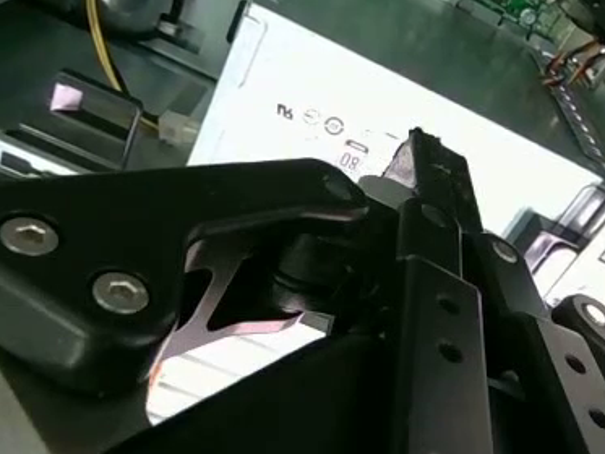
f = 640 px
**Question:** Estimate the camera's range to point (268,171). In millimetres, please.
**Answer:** The camera is 111 millimetres from point (268,171).

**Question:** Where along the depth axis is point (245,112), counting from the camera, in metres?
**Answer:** 0.221 metres, roughly.

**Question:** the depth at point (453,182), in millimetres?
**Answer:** I'd say 139 millimetres.

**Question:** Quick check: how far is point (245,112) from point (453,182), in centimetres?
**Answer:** Approximately 10.1 centimetres.

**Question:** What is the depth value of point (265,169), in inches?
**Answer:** About 4.4 inches.

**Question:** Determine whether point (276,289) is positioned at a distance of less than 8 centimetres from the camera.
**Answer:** No.

